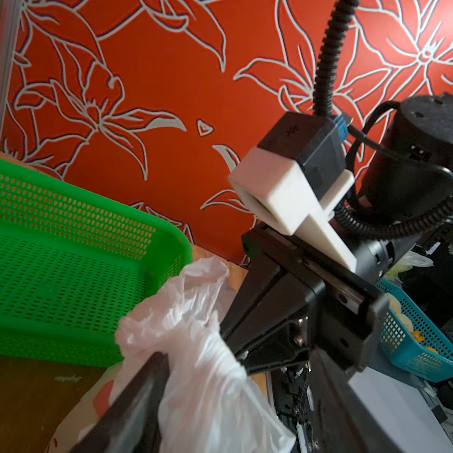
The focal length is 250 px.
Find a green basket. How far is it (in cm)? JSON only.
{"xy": [16, 263], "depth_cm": 37.8}
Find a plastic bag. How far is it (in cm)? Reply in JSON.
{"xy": [217, 414], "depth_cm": 8.2}
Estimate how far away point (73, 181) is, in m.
0.668
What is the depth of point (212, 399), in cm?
8.4
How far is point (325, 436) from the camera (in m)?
0.079
